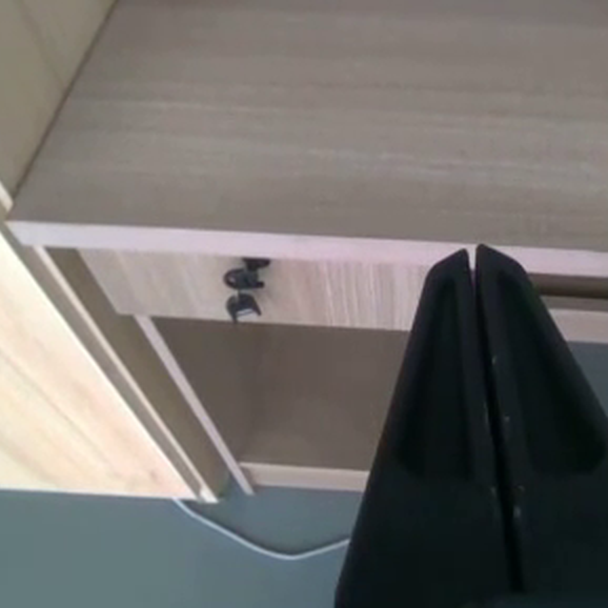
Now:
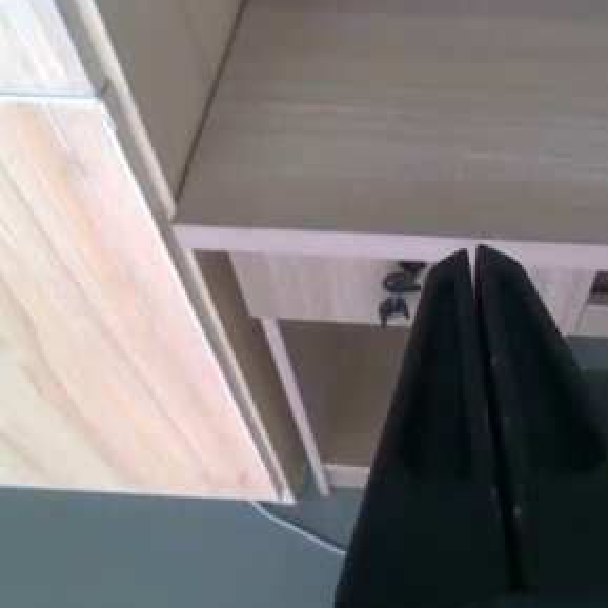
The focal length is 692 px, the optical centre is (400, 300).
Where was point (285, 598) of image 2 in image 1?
[203, 596]
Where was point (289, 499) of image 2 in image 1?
[210, 497]
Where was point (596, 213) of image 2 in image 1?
[430, 209]
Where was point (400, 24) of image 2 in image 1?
[268, 22]
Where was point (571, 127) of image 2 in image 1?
[420, 123]
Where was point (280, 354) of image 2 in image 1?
[164, 351]
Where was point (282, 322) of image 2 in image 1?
[156, 320]
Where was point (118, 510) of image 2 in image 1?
[44, 508]
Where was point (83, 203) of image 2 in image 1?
out of view
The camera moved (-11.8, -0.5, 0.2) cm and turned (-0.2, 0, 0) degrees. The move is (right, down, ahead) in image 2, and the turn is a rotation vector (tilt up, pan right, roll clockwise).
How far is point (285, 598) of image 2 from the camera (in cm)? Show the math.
Same point in image 1: (203, 596)
Lens distortion: small
Corrected for the turn = (203, 596) rotated by (0.2, 0, 0) degrees = (203, 593)
Disparity in x = 203 - 285 = -82 px
Pixels from centre = 203 - 400 = -197 px
Depth = (focal length * move right - pixels from centre * move ahead) / disparity = (692 * (-11.8) - (-197) * 0.2) / (-82) = (-8165.6 - (-39.4)) / (-82) = -8126.2 / (-82) = 99.1 cm
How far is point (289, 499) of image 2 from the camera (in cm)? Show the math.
Same point in image 1: (210, 497)
Lens distortion: small
Corrected for the turn = (210, 497) rotated by (0.2, 0, 0) degrees = (210, 494)
Disparity in x = 210 - 289 = -79 px
Pixels from centre = 210 - 400 = -190 px
Depth = (focal length * move right - pixels from centre * move ahead) / disparity = (692 * (-11.8) - (-190) * 0.2) / (-79) = (-8165.6 - (-38)) / (-79) = -8127.6 / (-79) = 102.9 cm
